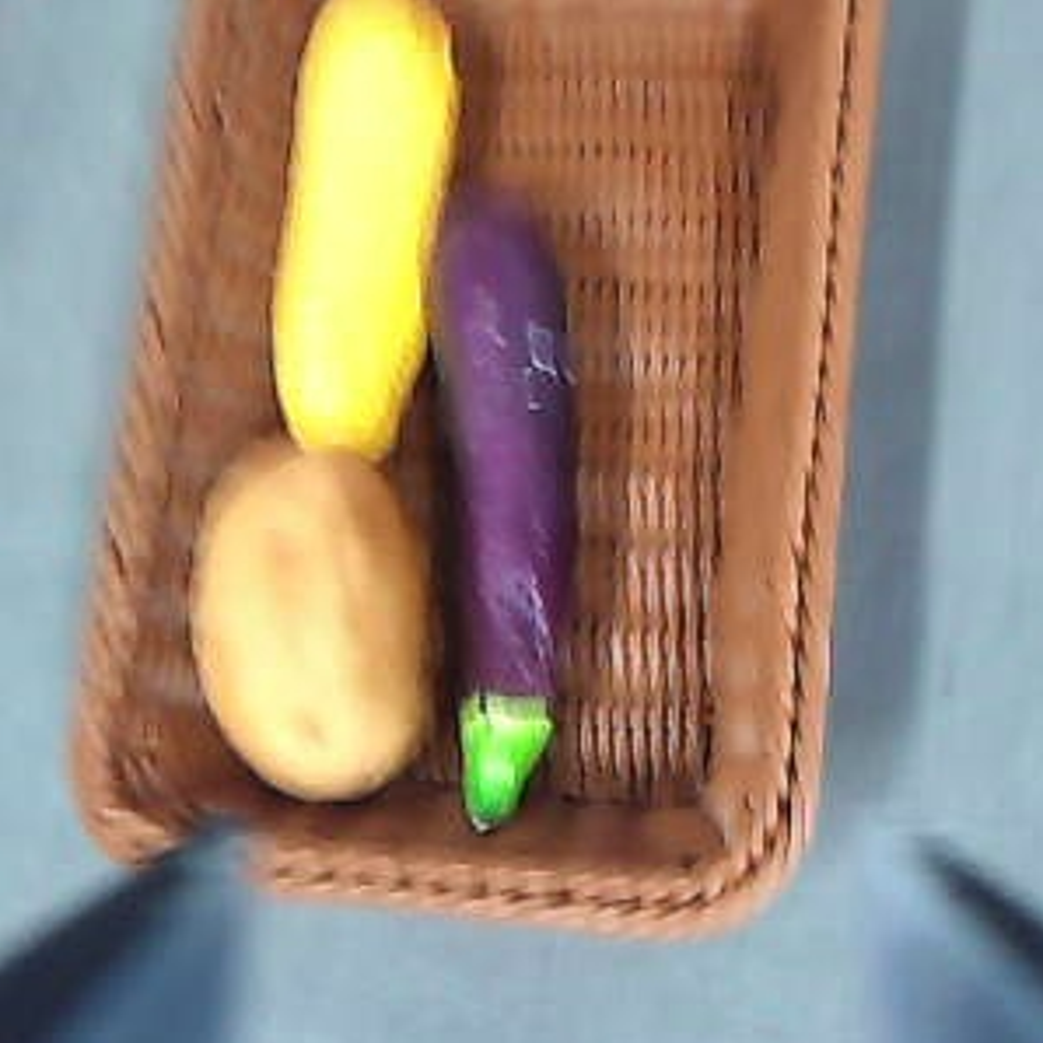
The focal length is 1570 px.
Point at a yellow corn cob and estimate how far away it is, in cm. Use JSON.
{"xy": [365, 208], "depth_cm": 44.1}
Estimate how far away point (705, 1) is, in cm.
46.5
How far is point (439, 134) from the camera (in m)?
0.45
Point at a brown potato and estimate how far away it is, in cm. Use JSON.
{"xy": [316, 614], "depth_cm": 40.4}
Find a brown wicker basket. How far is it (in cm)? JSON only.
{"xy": [785, 138], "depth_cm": 44.3}
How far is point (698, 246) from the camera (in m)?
0.47
